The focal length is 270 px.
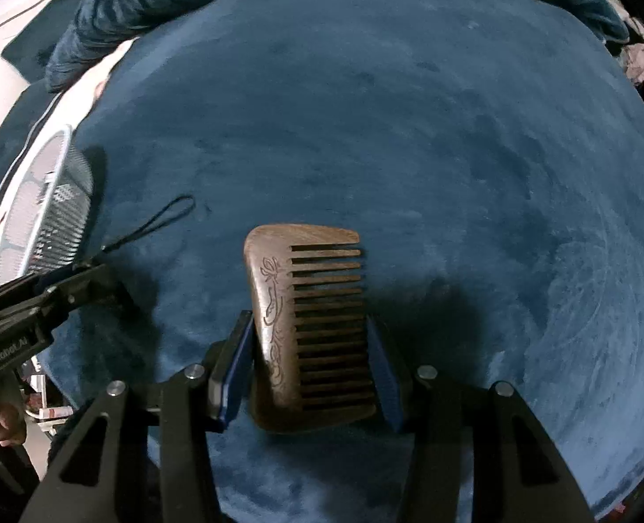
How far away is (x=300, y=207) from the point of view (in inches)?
6.70

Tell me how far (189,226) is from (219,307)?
69mm

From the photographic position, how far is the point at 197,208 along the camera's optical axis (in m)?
0.19

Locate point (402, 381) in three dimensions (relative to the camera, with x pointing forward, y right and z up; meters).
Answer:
(0.074, 0.025, -0.036)

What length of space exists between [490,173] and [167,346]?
0.25 meters

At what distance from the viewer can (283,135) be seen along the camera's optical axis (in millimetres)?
191

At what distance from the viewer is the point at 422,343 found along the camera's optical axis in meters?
0.14

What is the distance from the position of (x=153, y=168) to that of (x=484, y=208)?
0.908 feet

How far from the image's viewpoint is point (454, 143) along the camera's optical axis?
160 mm

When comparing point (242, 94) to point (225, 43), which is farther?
point (225, 43)

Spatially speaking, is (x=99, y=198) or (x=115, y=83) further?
(x=115, y=83)

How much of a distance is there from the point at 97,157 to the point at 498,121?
0.45 meters

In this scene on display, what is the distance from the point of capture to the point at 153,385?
0.07 meters

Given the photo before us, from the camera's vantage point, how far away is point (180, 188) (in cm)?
19.9

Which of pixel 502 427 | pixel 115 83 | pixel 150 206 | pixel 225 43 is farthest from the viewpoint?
pixel 115 83

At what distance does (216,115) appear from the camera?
215mm

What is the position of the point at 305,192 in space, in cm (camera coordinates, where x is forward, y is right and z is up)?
(17.2, -1.1, 4.4)

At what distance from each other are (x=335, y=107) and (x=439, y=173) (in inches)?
3.77

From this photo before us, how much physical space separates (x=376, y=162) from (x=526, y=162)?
11.4 cm

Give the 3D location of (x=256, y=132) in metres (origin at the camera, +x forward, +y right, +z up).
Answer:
(0.197, -0.052, 0.104)

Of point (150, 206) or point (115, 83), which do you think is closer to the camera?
point (150, 206)

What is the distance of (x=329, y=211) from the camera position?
0.543 feet

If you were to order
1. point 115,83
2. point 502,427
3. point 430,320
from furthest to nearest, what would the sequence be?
point 115,83, point 430,320, point 502,427
